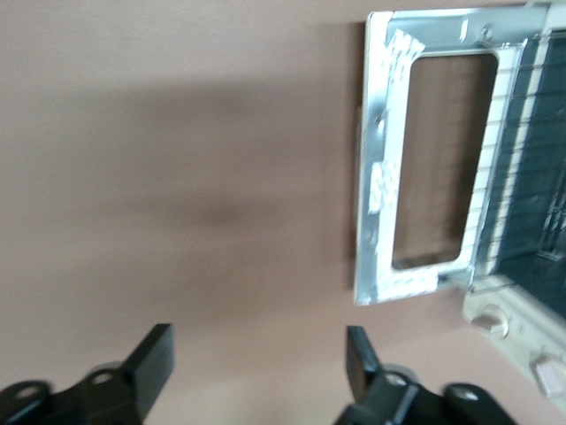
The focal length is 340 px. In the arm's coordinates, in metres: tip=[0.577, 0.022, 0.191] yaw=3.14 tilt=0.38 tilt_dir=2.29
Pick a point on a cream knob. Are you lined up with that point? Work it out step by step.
Cream knob: at (488, 321)
Going straight down, the gripper lands at: (225, 190)
Error right in the picture ≈ 0.282 m
Error up in the picture ≈ -0.169 m
Picture right, in the arm's axes = (cos(yaw), sin(yaw)) = (cos(3.14), sin(3.14)) = (-1.000, 0.002)
Picture up, in the arm's axes = (-sin(yaw), cos(yaw)) = (-0.002, -1.000)
Move = error right · picture right + error up · picture up = 0.282 · (-1.000, 0.002) + (-0.169) · (-0.002, -1.000) = (-0.282, 0.170) m
New position = tip + move = (0.577, 0.022) + (-0.282, 0.170) = (0.295, 0.192) m
Distance to move = √((-0.282)² + 0.170²) = 0.329 m
Lined up (within 0.02 m)? 0.329 ≥ 0.02, so no
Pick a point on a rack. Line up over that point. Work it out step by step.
Rack: at (539, 177)
Going straight down, the gripper lands at: (225, 190)
Error right in the picture ≈ 0.337 m
Error up in the picture ≈ -0.006 m, after correcting for the viewing angle (in raw pixels, the point is above the landing spot)
Picture right, in the arm's axes = (cos(yaw), sin(yaw)) = (cos(3.14), sin(3.14)) = (-1.000, 0.002)
Picture up, in the arm's axes = (-sin(yaw), cos(yaw)) = (-0.002, -1.000)
Move = error right · picture right + error up · picture up = 0.337 · (-1.000, 0.002) + (-0.006) · (-0.002, -1.000) = (-0.337, 0.007) m
New position = tip + move = (0.577, 0.022) + (-0.337, 0.007) = (0.240, 0.029) m
Distance to move = √((-0.337)² + 0.007²) = 0.337 m
Lined up already (within 0.02 m)? 0.337 ≥ 0.02, so no
